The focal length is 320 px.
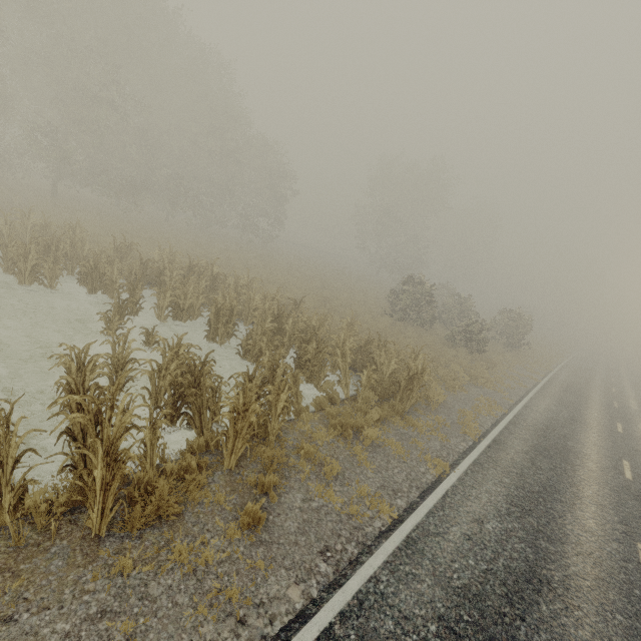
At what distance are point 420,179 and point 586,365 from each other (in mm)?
28430

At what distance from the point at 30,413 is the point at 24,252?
6941 mm

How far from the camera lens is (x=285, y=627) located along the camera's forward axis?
390 centimetres

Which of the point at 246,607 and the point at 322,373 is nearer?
the point at 246,607

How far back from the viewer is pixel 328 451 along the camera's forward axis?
7371 millimetres

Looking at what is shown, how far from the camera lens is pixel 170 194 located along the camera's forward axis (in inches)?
1134

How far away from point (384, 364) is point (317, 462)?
200 inches

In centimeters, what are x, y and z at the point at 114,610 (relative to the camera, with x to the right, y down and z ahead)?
(-231, 325, 360)

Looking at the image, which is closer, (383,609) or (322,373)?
(383,609)

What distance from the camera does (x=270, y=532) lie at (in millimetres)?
5062

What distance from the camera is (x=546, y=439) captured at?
11414mm

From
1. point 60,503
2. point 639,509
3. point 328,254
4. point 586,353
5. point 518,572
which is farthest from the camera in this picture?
point 328,254

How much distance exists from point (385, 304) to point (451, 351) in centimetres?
873

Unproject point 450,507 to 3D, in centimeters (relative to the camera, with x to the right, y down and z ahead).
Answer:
(268, 386, 662)

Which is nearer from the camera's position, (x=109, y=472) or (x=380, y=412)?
(x=109, y=472)

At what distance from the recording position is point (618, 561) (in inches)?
257

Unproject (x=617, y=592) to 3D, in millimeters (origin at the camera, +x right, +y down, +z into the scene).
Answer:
(5328, 4879, 5750)

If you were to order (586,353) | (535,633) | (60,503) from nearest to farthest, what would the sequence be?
(60,503) → (535,633) → (586,353)

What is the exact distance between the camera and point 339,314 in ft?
65.8

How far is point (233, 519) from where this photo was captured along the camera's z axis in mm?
5070

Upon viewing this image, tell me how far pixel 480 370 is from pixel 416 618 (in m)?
14.8
